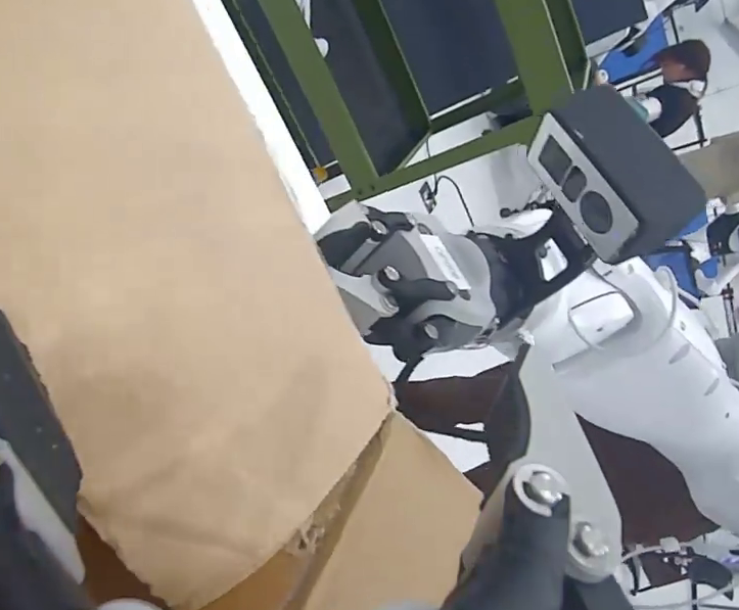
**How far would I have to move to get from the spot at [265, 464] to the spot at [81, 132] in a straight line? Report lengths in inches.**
~4.8 inches

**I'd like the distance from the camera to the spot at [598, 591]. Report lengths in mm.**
~83 millimetres

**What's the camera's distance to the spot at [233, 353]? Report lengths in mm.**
~162 millimetres

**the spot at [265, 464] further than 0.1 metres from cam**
yes

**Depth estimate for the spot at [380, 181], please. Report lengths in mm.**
~897 millimetres

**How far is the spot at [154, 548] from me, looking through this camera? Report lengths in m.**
~0.143 metres

